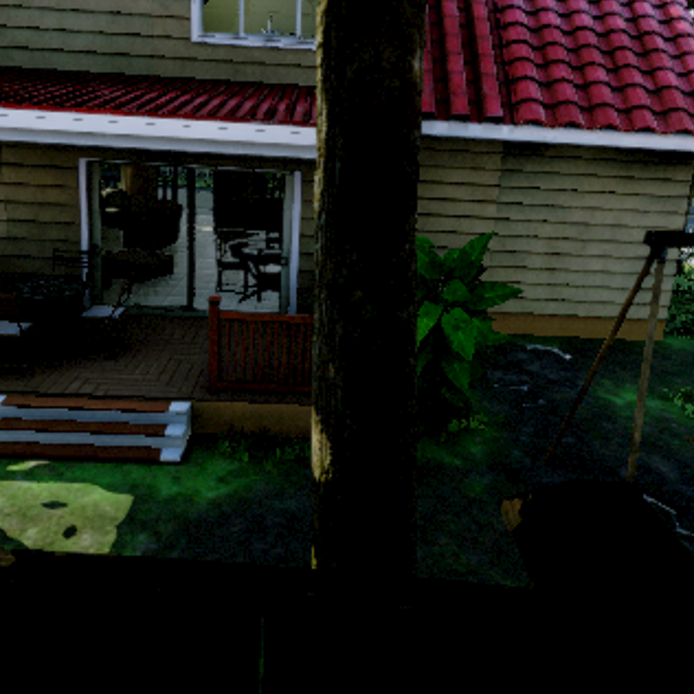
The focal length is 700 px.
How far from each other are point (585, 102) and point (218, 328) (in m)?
6.66

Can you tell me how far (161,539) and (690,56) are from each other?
10522 mm

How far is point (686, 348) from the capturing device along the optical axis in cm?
1123

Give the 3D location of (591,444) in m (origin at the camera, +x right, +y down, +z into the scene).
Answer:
(2.63, 1.03, 7.66)

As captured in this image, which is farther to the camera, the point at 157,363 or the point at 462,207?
the point at 462,207

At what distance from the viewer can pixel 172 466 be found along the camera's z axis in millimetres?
6639

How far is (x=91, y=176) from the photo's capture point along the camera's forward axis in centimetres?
943

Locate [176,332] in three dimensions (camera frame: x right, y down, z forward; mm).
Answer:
(-2238, -203, 9230)

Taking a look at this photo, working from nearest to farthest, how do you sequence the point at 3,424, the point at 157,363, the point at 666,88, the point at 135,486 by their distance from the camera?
the point at 135,486, the point at 3,424, the point at 157,363, the point at 666,88

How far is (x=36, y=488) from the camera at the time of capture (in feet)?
20.1

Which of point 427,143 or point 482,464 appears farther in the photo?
point 427,143

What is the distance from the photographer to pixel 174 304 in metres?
10.5

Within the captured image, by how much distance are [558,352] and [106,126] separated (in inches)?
288

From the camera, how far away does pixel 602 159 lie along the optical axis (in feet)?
34.8

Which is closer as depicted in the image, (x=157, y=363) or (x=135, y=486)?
(x=135, y=486)

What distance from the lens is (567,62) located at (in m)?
10.5

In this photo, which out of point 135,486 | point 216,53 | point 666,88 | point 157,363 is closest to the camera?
point 135,486

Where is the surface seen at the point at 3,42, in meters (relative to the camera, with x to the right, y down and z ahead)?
(-4.42, -3.92, 8.75)

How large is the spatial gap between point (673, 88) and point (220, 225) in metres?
10.8

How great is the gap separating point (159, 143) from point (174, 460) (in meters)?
2.95

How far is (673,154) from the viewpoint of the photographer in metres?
10.6

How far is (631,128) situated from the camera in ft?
32.8

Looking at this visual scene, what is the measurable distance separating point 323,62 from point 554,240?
9.24 meters
